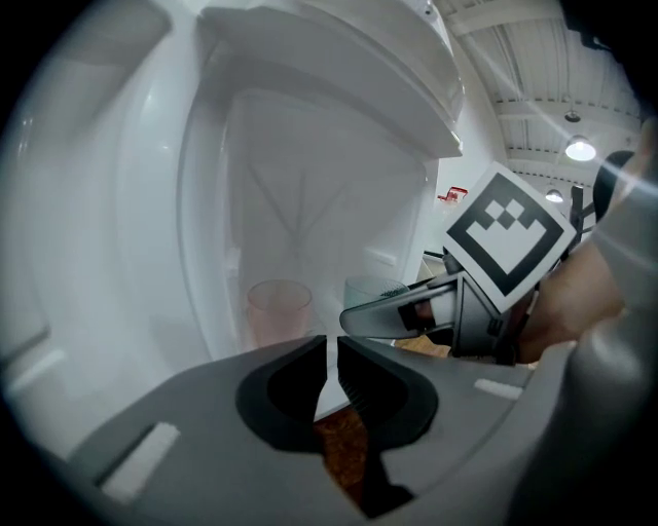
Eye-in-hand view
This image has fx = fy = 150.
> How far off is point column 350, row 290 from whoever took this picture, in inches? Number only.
6.4
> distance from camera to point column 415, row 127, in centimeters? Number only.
12.6
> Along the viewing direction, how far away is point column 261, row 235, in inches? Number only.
9.9
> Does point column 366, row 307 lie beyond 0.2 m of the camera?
nope
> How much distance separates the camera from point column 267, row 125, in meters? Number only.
0.187
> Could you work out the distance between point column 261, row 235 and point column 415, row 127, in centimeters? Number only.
26.9
